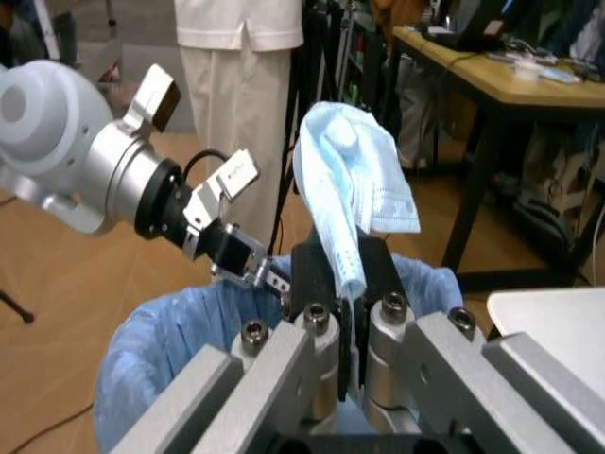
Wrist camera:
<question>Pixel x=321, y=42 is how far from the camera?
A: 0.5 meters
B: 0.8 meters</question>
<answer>B: 0.8 meters</answer>
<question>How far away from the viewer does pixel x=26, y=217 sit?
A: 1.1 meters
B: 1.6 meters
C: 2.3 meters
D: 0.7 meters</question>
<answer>B: 1.6 meters</answer>
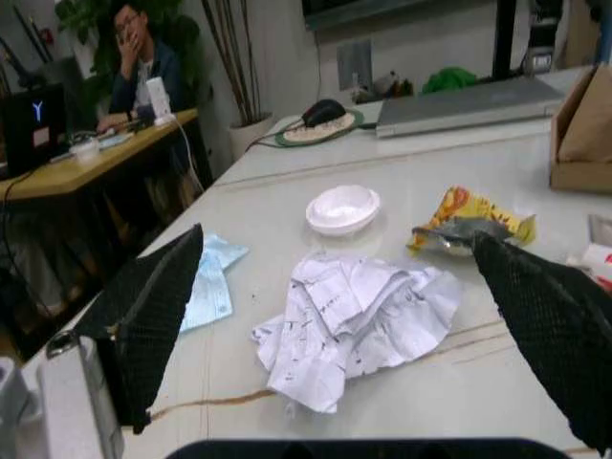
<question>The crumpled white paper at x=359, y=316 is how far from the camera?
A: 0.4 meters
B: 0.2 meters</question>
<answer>B: 0.2 meters</answer>
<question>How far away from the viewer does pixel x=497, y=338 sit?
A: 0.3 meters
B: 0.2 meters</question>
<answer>B: 0.2 meters</answer>
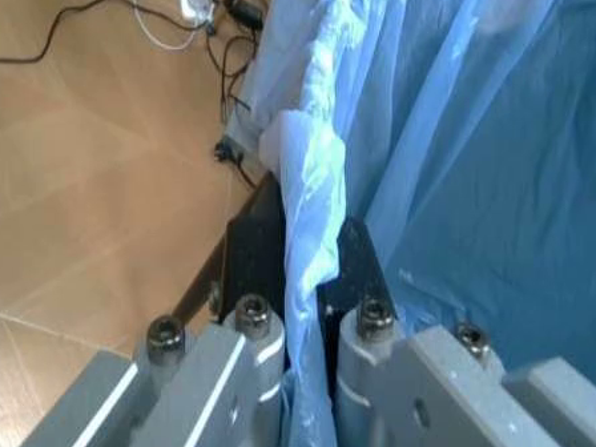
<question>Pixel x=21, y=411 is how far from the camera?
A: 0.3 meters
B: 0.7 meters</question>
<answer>B: 0.7 meters</answer>
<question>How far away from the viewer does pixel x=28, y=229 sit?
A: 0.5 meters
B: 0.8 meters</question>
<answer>B: 0.8 meters</answer>
